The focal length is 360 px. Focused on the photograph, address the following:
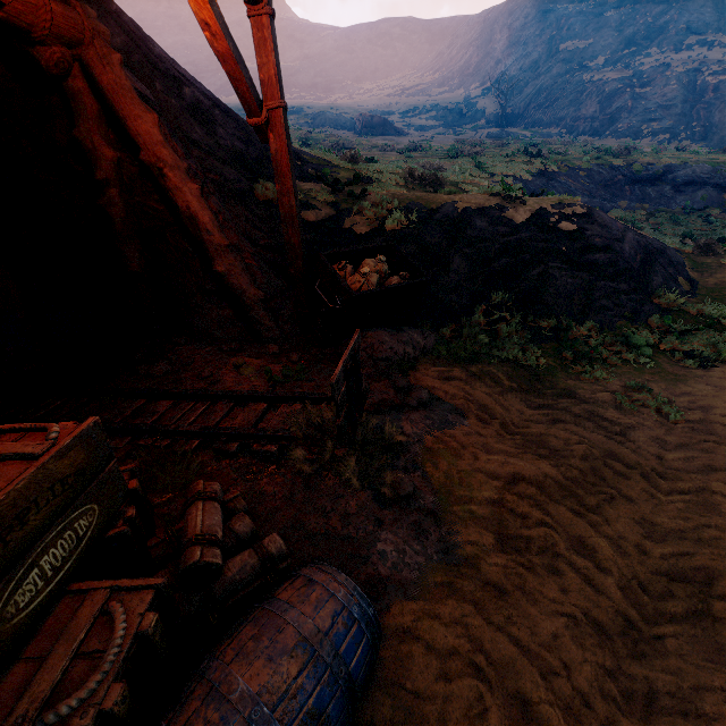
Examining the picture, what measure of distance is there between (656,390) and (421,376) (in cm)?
317

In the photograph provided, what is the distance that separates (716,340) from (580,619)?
6.18 m

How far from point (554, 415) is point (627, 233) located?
247 inches

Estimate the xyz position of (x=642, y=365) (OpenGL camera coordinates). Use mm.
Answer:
(4312, -44, -5598)

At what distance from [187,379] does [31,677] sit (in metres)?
3.69

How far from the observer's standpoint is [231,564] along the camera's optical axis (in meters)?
2.24

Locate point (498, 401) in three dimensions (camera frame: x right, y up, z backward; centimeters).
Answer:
(180, -50, -481)

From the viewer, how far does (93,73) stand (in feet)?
14.8

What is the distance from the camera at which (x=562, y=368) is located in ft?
18.6

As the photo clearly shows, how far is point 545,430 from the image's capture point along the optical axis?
4.23 m

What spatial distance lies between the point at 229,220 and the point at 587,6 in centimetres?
8366

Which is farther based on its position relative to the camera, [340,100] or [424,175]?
[340,100]

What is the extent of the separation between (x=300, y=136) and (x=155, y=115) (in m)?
33.2

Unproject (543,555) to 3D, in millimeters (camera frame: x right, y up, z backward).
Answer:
(1407, -1495, -2822)

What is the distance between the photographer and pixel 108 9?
6.31 m

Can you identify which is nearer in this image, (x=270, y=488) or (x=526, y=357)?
(x=270, y=488)

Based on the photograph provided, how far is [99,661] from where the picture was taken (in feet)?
5.01

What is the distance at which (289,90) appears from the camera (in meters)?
79.6

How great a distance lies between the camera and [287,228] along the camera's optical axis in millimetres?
5320

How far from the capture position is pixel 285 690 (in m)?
1.50

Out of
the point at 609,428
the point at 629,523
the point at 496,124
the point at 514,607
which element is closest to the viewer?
the point at 514,607

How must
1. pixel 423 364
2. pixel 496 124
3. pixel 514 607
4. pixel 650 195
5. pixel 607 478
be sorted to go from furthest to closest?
pixel 496 124
pixel 650 195
pixel 423 364
pixel 607 478
pixel 514 607

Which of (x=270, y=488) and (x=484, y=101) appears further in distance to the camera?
(x=484, y=101)
